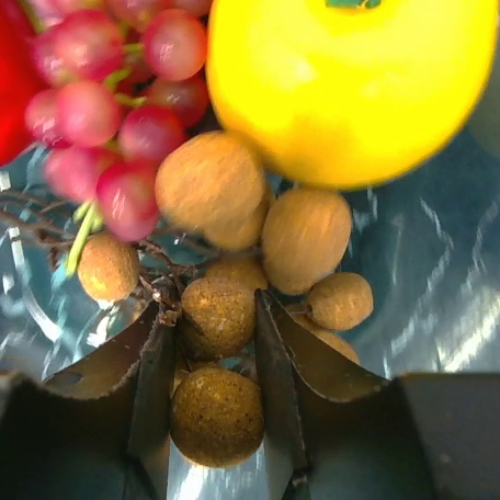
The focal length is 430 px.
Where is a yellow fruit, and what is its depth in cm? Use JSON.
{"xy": [349, 72], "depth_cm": 9.8}
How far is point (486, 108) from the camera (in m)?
0.155
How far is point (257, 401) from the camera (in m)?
0.110
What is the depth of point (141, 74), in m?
0.128
